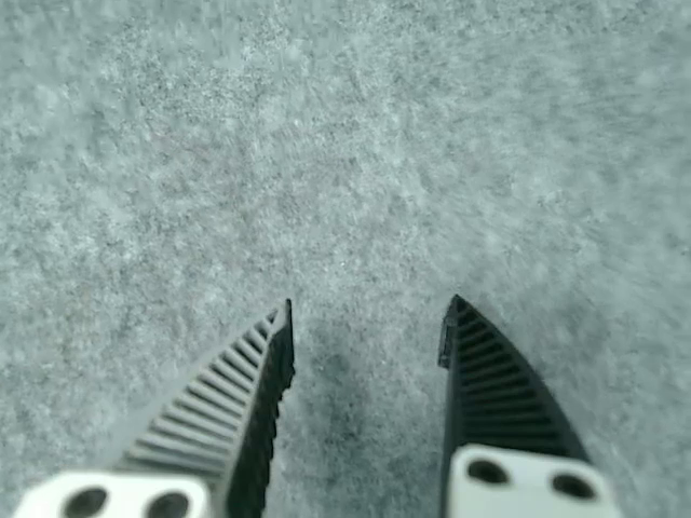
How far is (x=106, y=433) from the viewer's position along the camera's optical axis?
0.473 ft

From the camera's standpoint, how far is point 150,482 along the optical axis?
0.232ft

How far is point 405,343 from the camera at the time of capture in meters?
0.15

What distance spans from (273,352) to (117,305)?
0.07 metres

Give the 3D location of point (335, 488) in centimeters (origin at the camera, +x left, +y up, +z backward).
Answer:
(0.3, -6.9, -14.9)

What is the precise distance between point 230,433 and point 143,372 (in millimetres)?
72

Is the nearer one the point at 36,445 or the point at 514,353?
the point at 514,353

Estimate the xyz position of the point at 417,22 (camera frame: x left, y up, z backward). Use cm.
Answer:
(-2.4, 7.9, -16.3)

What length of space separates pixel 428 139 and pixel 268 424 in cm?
10.3

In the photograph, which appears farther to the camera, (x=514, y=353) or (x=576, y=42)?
(x=576, y=42)

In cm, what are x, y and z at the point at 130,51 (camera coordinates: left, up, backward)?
(6.7, 6.6, -15.3)

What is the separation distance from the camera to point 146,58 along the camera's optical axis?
0.15 metres

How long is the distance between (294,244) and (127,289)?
2.04 inches

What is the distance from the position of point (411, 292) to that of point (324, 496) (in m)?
0.07

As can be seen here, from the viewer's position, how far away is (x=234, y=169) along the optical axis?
0.15 meters

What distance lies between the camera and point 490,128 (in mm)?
162

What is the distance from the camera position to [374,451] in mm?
150

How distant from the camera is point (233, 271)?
5.94 inches

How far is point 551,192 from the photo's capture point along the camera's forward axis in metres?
0.16
